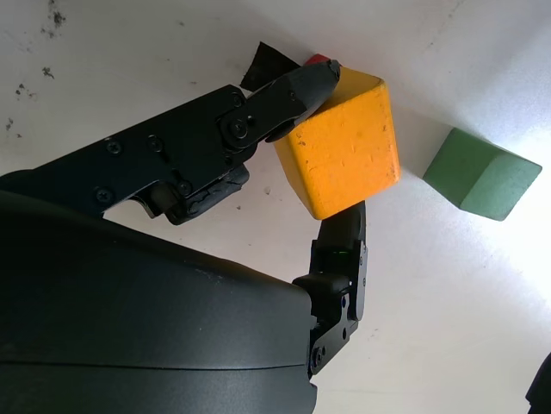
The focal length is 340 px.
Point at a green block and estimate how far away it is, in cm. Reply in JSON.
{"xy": [479, 176], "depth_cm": 22.2}
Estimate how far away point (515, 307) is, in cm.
38.8
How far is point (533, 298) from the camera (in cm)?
38.7
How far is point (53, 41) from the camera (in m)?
0.178
